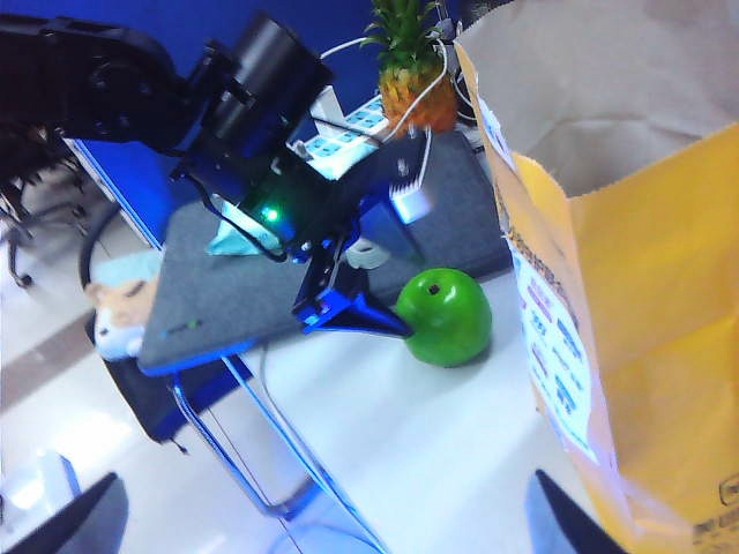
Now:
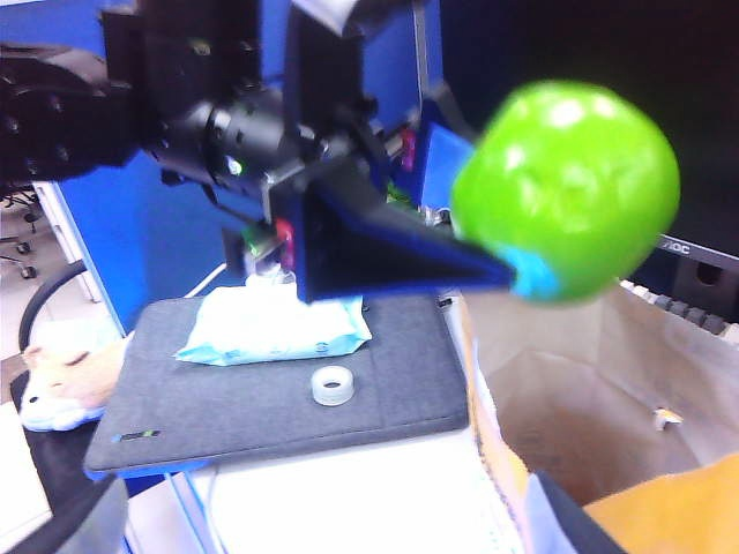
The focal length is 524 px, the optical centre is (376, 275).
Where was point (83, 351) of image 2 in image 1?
[138, 281]
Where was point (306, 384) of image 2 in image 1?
[340, 254]
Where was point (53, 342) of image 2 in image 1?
[110, 277]
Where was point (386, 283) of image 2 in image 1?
moved
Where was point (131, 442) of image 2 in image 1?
[177, 335]
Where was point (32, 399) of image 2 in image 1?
[103, 332]
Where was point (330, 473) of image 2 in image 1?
hidden
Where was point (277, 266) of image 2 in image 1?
moved
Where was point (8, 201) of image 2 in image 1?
[55, 170]
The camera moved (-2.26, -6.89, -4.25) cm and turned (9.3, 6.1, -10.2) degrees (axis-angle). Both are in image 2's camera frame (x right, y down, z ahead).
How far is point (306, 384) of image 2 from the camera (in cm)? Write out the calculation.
In image 1: (340, 254)
Lens distortion: small
Without the rotation = (340, 254) rotated by (-9.3, -6.1, 10.2) degrees = (280, 328)
Parallax in y = 328 - 384 = -56 px
Pixels from centre = 328 - 275 = 53 px
Depth = (focal length * move down - pixels from centre * move ahead) / parallax = (524 * (-6.89) - 53 * (-4.25)) / (-56) = (-3610.36 - (-225.25)) / (-56) = -3385.11 / (-56) = 60.4 cm
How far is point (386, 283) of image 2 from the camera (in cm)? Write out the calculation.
In image 1: it moved, so can't triangulate
Depth by eye ~ 21.0 cm
